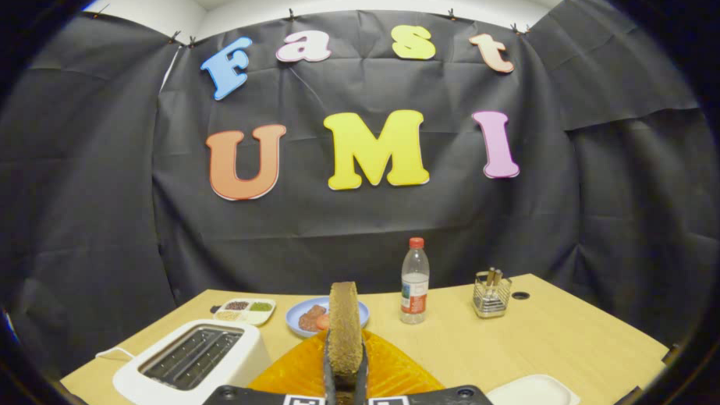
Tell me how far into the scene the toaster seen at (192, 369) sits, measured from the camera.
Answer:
approx. 0.154 m
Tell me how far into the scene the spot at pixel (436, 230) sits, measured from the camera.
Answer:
approx. 0.881 m
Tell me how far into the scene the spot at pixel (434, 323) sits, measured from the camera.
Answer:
approx. 0.516 m
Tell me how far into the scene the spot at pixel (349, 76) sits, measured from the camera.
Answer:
approx. 0.881 m
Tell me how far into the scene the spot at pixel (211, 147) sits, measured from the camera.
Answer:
approx. 0.857 m
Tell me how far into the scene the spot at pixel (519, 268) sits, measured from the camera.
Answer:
approx. 0.864 m
